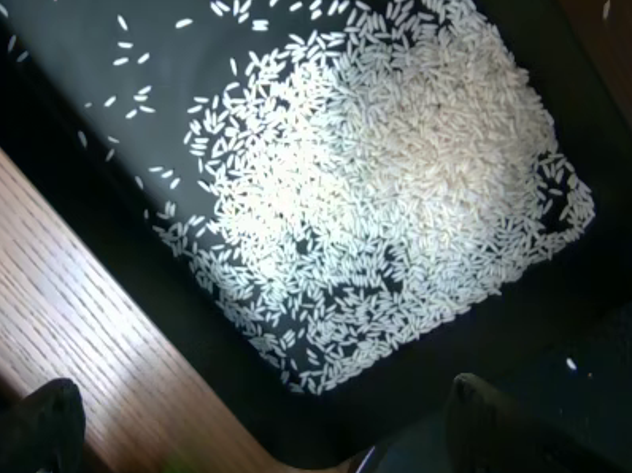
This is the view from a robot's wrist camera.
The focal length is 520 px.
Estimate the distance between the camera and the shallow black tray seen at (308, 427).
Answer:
Approx. 24.7cm.
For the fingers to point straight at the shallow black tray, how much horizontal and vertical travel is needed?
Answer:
Right: 2.3cm; down: 12.5cm.
